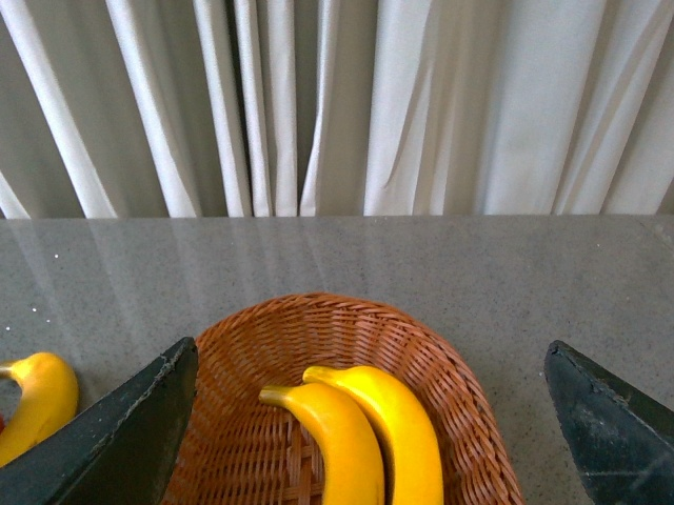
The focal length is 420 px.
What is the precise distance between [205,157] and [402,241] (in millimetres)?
312

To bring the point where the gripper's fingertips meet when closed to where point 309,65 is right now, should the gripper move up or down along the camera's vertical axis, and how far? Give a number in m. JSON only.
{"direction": "up", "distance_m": 0.263}

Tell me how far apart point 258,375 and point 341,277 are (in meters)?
0.181

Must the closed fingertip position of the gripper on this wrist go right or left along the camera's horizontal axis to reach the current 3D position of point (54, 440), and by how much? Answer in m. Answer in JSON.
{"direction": "left", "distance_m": 0.052}

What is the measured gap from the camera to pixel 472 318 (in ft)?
1.440

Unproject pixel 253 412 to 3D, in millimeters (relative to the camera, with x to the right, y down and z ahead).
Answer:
(-67, 124, 333)

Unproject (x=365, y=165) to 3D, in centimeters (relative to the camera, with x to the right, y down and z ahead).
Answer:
(4.1, -13.3, 60.6)

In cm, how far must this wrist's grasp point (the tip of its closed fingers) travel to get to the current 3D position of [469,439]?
20.9

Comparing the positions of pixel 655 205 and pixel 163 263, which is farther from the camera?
pixel 655 205

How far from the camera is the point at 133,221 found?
62.4 centimetres

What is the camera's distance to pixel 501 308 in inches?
17.76

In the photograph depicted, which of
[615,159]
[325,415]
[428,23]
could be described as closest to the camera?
[325,415]

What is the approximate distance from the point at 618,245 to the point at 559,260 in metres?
0.099

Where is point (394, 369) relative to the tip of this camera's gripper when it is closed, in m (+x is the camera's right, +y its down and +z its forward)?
(0.039, 0.071, 0.247)

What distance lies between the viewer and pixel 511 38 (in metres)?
0.493

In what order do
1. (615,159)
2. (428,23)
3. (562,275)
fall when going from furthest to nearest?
(615,159) → (562,275) → (428,23)

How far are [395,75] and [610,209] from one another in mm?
387

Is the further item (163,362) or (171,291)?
(171,291)

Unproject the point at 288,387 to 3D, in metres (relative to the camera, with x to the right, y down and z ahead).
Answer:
(-0.038, 0.101, 0.325)

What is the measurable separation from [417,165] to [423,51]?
0.473 feet

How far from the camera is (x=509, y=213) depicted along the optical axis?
62.1 centimetres

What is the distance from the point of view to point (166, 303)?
0.467 metres

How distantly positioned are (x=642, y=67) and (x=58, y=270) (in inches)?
29.30

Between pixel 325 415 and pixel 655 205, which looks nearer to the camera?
pixel 325 415

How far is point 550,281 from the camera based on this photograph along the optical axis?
49.1 centimetres

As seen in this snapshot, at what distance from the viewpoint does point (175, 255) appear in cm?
54.7

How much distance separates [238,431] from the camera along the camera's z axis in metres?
0.319
